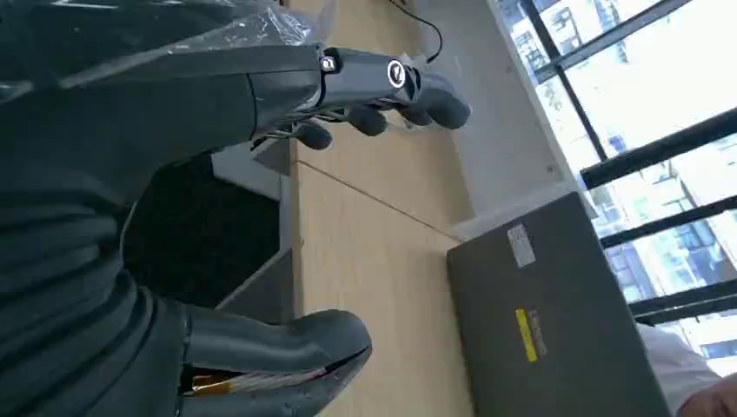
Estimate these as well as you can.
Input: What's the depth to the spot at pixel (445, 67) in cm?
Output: Around 103.6 cm
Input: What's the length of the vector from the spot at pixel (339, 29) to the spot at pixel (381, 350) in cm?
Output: Around 54.3 cm
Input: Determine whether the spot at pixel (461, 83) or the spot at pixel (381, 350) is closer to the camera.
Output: The spot at pixel (381, 350)
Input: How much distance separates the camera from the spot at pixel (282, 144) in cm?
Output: Around 54.7 cm
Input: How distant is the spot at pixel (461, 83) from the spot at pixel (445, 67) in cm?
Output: Around 8.1 cm
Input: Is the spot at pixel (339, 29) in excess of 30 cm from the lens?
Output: Yep
